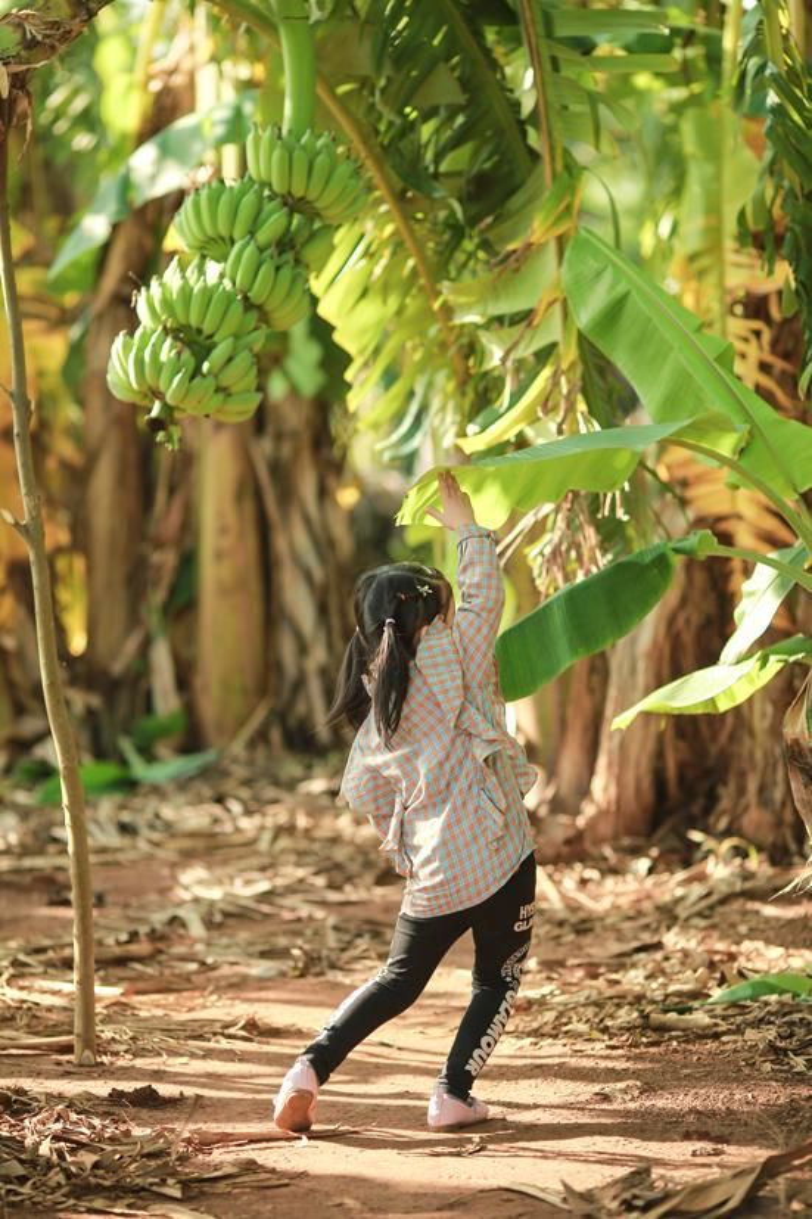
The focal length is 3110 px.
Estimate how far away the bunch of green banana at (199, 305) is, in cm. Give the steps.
Edges: (136, 295), (266, 326)
Actual size ~ 32.9 cm
Apparent size = sqrt((266 - 136)**2 + (326 - 295)**2) = 134 px
Depth = focal length * actual size / apparent size = 3110 * 32.9 / 134 = 763.6 cm
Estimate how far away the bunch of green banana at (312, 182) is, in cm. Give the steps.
Edges: (249, 135), (360, 202)
Actual size ~ 33.5 cm
Apparent size = sqrt((360 - 249)**2 + (202 - 135)**2) = 130 px
Depth = focal length * actual size / apparent size = 3110 * 33.5 / 130 = 801.4 cm
